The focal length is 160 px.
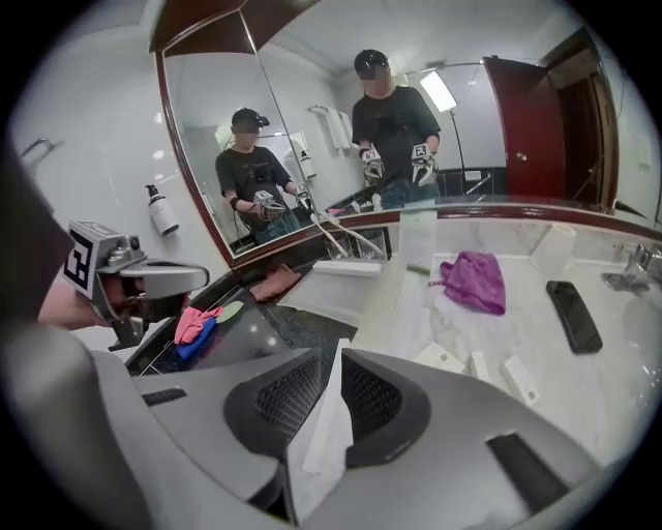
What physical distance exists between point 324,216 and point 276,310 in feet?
1.147

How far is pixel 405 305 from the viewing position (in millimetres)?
293

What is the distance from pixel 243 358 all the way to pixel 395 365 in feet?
1.161

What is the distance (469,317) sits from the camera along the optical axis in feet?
0.708

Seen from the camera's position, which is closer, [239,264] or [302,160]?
[239,264]

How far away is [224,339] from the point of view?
0.364 meters

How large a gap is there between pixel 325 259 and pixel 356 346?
38.2cm

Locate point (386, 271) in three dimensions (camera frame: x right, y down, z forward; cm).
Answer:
(12.1, 0.8, 34.1)

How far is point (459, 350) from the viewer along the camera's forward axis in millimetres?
181

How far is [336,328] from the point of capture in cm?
30.3

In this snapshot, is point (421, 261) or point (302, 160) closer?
point (421, 261)

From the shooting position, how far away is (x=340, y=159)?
1.172 meters

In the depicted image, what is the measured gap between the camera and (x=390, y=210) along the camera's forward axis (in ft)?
1.301

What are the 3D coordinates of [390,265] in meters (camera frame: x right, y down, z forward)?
(0.136, -0.007, 0.353)

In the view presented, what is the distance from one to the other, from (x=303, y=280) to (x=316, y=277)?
3.6 cm

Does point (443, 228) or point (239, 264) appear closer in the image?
point (443, 228)

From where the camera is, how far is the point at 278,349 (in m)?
0.295

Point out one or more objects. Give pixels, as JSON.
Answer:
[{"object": "flat white toiletry packet", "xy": [323, 435]}]
